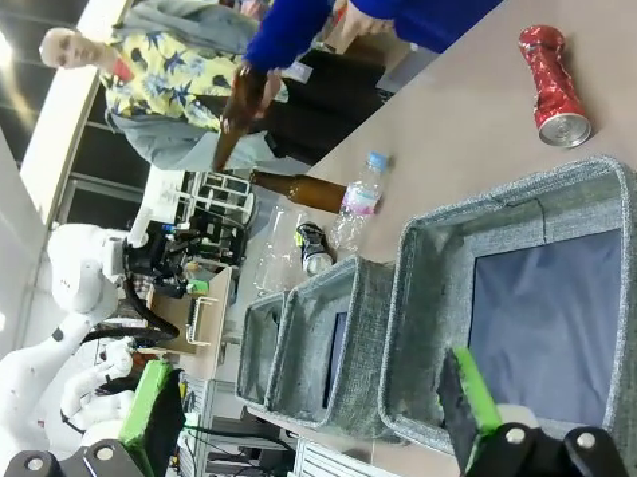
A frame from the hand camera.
The z-distance from the camera to the spot at (626, 272) is 26.7cm.
Looking through the camera, the red can near (553, 105) is about 39.9cm away.
The estimated distance from the spot at (563, 350) to the red can near (553, 105) is 21.9cm.
The spot at (626, 272) and the spot at (534, 456) are 23.0cm apart.
